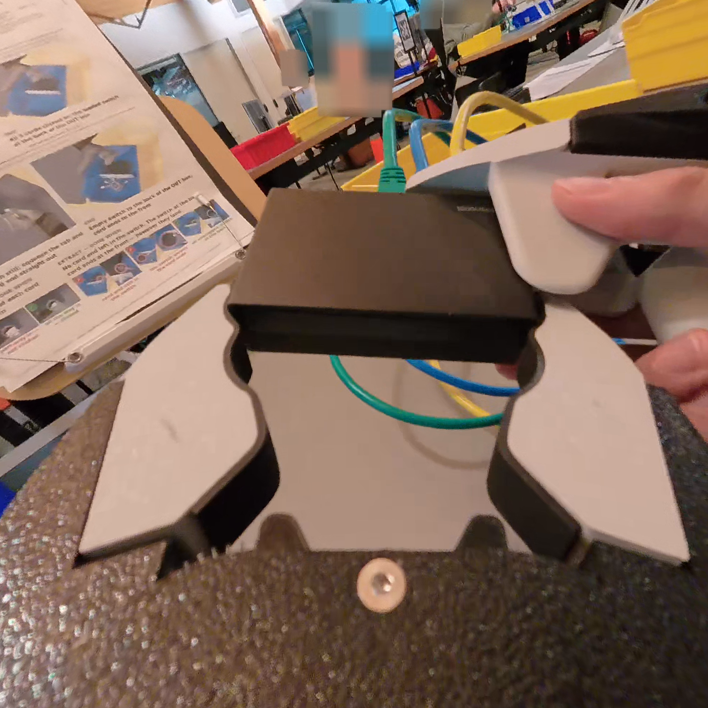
In camera coordinates, the spot at pixel 196,135 has a depth of 47.5 centimetres.
In camera coordinates, the spot at pixel 227,243 has a depth of 46.1 centimetres.
In camera coordinates, the spot at pixel 183,452 has a depth of 7.4 centimetres.
In camera coordinates, the spot at pixel 68,396 has a depth of 99.9 centimetres.
